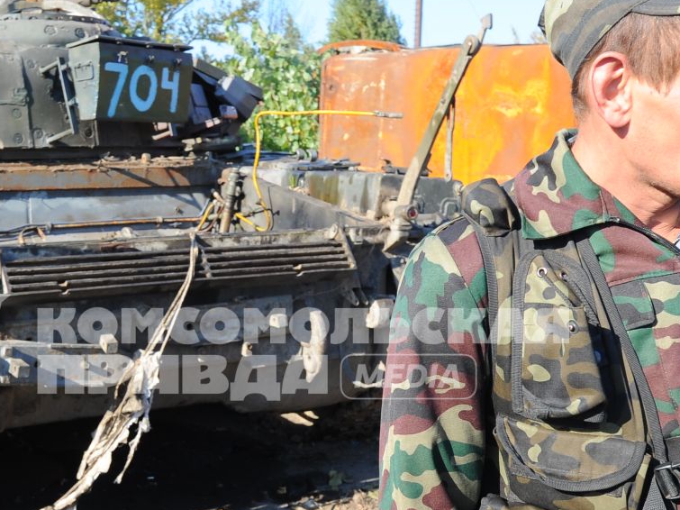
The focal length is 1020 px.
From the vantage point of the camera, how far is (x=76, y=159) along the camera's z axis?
251 inches

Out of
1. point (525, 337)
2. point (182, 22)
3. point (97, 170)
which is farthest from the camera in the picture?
point (182, 22)

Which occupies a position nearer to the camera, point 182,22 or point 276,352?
point 276,352

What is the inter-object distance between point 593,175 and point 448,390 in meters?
0.44

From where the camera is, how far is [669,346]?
166 centimetres

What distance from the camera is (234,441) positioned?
22.3 feet

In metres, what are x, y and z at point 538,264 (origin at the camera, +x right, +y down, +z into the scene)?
(0.30, 0.02, 1.64)

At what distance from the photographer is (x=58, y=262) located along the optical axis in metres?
4.59

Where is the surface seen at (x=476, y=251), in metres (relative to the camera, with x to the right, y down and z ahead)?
(0.21, 0.00, 1.66)

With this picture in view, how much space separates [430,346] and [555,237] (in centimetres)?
27

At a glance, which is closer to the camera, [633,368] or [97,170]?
[633,368]

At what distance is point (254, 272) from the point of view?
197 inches

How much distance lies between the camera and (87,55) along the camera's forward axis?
611cm

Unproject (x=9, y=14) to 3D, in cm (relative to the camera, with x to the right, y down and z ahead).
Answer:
(-226, -164, 693)

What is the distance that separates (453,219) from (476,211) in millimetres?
120

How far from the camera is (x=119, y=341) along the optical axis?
4.73 m

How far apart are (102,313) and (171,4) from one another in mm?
26708

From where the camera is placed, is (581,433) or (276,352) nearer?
(581,433)

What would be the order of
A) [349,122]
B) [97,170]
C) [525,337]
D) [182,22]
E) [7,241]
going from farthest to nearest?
[182,22]
[349,122]
[97,170]
[7,241]
[525,337]

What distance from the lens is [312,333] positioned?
209 inches

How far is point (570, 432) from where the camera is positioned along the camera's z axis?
1.60m

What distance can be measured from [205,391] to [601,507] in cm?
380

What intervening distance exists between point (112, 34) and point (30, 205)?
1295mm
